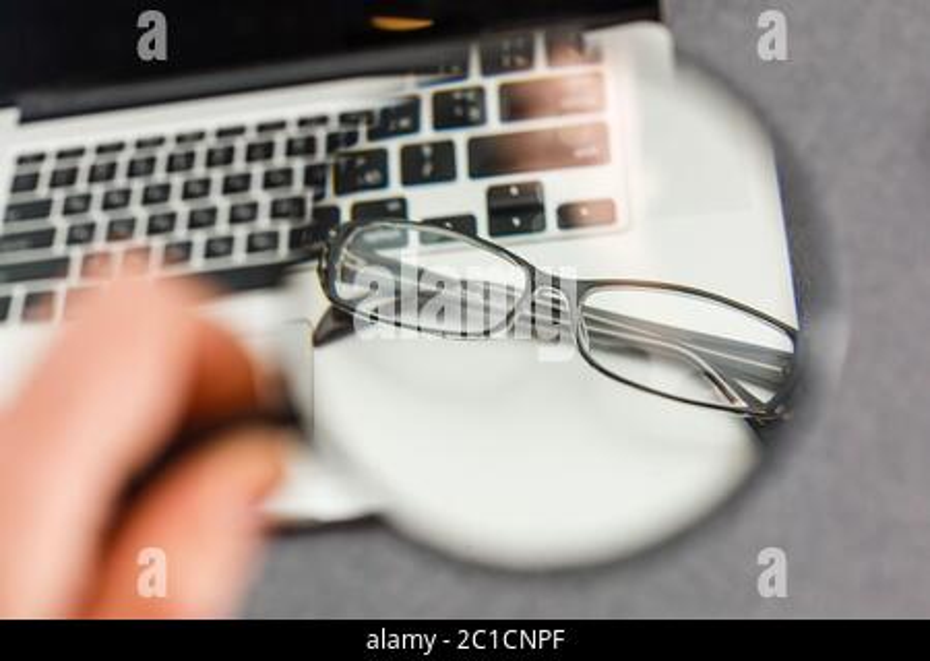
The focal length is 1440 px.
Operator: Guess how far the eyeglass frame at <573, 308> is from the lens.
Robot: 38.6 cm
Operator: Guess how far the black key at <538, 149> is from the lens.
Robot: 39.1 cm
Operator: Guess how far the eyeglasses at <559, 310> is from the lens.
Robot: 38.5 cm
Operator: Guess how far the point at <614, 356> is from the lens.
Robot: 38.2 cm
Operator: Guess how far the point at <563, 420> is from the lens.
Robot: 37.2 cm
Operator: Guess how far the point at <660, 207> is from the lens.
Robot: 38.8 cm
